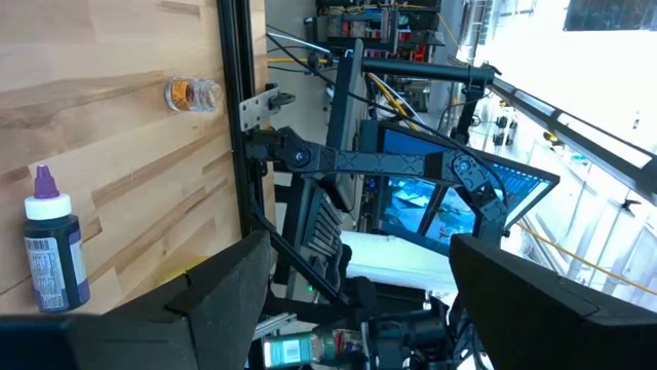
> With point (x=120, y=191) as zero, what's the depth of point (x=629, y=74)?
81.7 in
